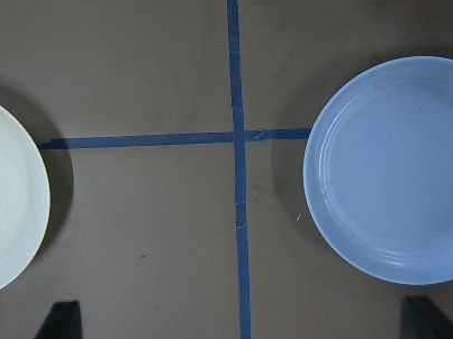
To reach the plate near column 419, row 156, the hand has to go right.
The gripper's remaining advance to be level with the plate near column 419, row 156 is 31.5 centimetres.
